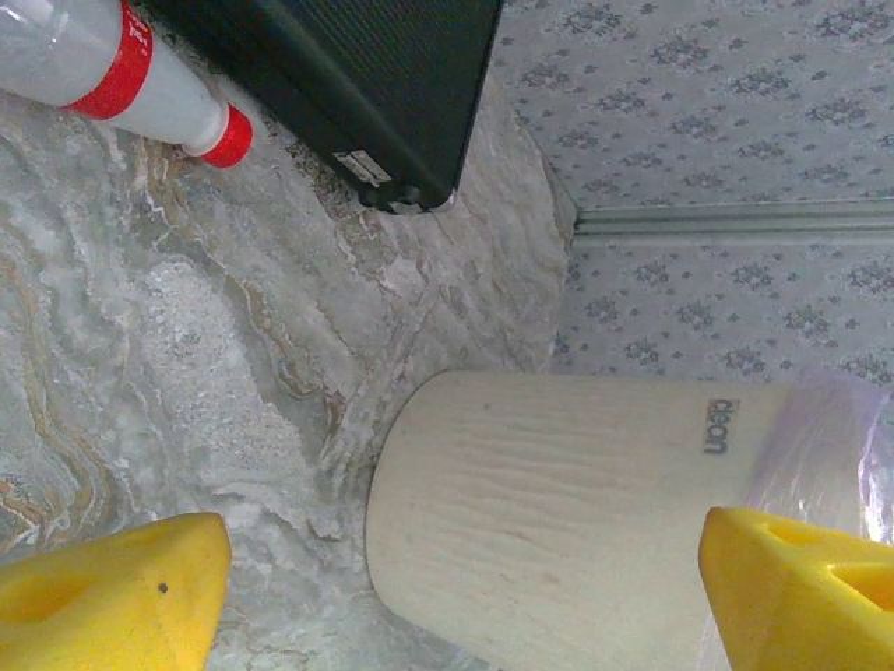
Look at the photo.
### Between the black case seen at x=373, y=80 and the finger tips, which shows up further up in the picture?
the black case seen at x=373, y=80

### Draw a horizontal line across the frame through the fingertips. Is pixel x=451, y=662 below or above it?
below

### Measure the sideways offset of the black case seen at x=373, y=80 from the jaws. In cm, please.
4.6 centimetres to the left

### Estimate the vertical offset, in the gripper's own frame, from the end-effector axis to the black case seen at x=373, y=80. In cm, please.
6.9 centimetres up

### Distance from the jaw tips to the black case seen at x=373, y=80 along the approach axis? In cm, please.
24.7 centimetres

